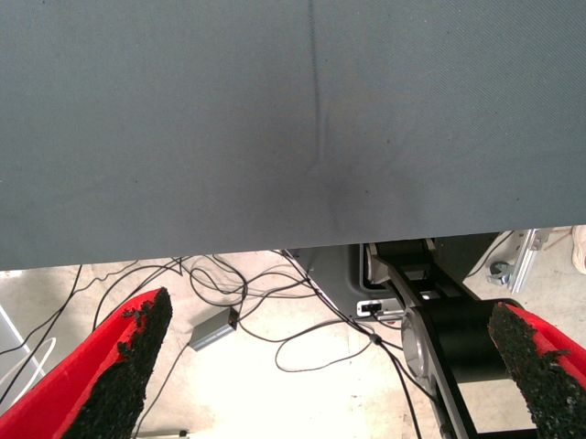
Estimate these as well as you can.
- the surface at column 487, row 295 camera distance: 1.299 metres.
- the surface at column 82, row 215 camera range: 0.247 metres.
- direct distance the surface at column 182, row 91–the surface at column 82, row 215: 0.115 metres.
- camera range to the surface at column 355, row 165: 0.240 metres.
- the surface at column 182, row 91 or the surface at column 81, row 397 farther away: The surface at column 182, row 91.
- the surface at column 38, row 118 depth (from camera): 0.215 metres.
